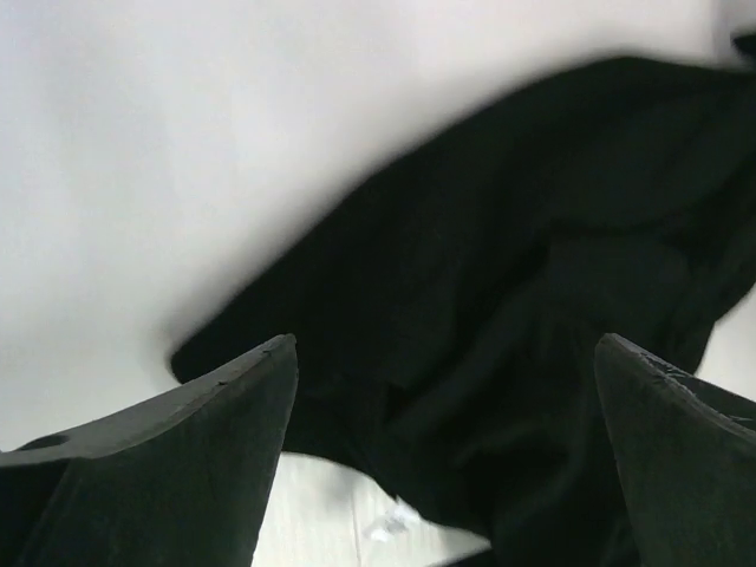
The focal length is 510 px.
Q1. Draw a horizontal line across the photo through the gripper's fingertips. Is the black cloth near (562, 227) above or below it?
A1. above

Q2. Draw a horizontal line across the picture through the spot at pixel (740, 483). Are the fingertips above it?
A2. yep

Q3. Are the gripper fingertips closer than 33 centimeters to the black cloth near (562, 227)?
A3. yep

